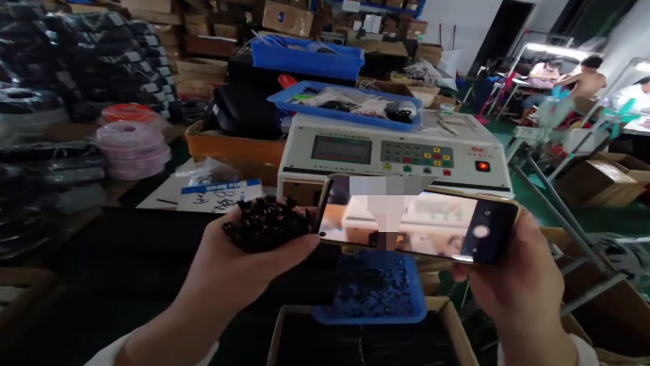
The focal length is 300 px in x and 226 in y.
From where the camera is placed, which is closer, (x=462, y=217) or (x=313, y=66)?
(x=462, y=217)

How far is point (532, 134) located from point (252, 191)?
1.301 m

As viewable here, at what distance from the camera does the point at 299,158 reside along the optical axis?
555mm

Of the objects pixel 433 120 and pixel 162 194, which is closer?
pixel 433 120

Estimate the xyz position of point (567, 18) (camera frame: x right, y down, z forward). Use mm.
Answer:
(3280, -2937, 3361)

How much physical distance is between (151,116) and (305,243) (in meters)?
2.256

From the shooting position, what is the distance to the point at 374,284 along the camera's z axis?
2.187 ft

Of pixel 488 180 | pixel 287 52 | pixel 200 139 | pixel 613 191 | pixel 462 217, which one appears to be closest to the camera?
pixel 462 217

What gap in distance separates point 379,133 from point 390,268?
0.414 meters

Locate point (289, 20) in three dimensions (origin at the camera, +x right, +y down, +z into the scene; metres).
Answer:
(-0.308, -1.870, 2.479)

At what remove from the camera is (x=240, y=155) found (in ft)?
2.773

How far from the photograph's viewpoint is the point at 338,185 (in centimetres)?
24.0

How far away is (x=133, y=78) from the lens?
2136 millimetres

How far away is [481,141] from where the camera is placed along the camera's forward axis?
58.8 centimetres

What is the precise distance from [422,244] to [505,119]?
4362mm

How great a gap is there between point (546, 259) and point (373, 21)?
3599 mm

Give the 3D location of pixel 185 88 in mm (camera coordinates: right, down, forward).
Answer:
(-1379, -1259, 3056)

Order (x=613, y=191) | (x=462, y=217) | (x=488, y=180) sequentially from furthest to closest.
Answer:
1. (x=613, y=191)
2. (x=488, y=180)
3. (x=462, y=217)

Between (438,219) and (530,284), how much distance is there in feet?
0.275

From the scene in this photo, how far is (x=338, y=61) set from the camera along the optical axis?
91.4cm

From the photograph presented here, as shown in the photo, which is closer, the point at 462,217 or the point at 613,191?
the point at 462,217

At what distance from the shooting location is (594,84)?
2.743 meters

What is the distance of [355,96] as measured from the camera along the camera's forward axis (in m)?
0.696
